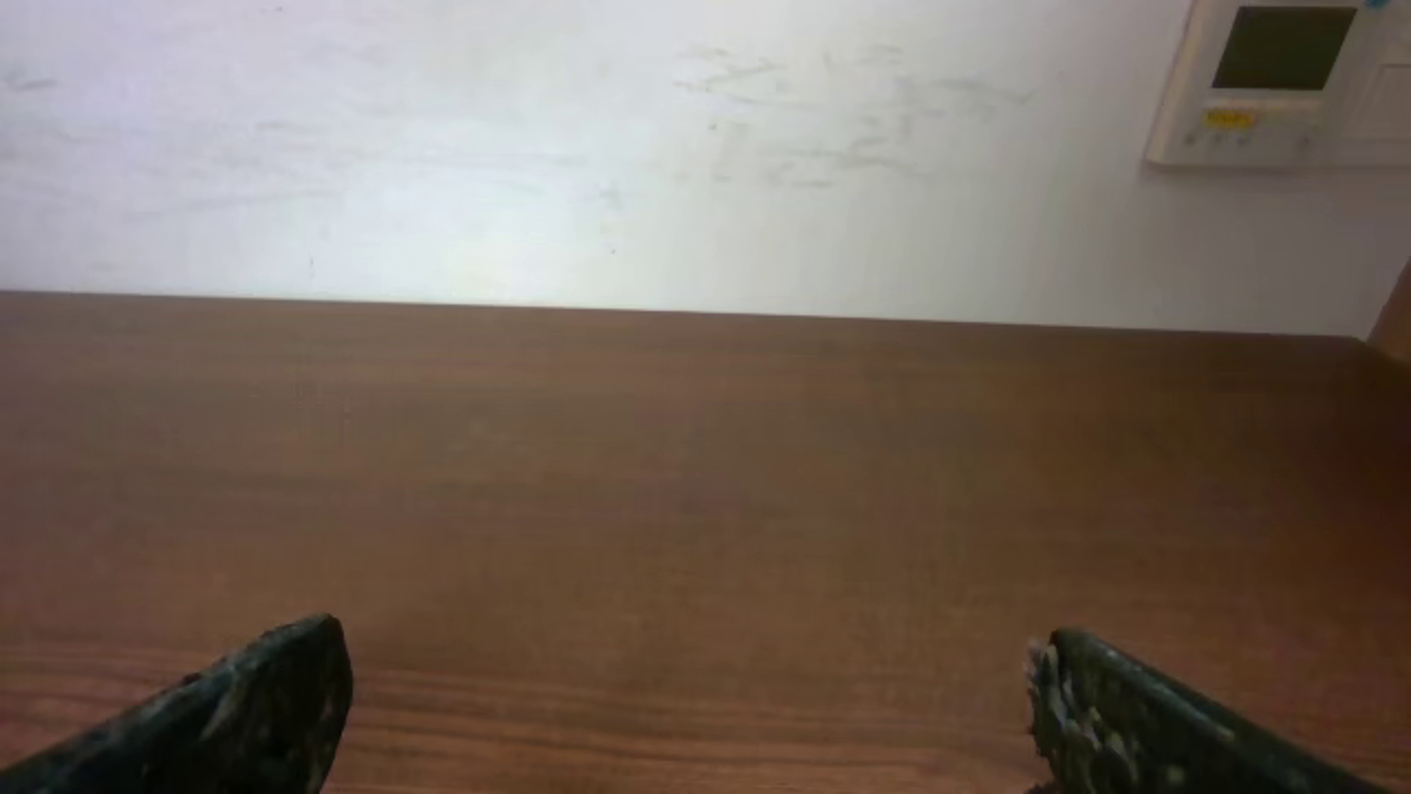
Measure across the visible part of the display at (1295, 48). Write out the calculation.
Physical size ~ 8.1 cm
Edges: (1224, 48), (1339, 48)
Apparent size = 1339 - 1224 = 115 px
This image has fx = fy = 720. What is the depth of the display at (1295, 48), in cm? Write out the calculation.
Depth = focal length * physical size / apparent size = 720 * 8.1 / 115 = 50.7 cm
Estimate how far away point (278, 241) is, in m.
0.61
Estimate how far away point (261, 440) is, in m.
0.44
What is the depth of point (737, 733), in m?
0.28
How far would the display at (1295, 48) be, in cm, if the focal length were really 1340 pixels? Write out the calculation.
Depth = focal length * physical size / apparent size = 1340 * 8.1 / 115 = 94.4 cm
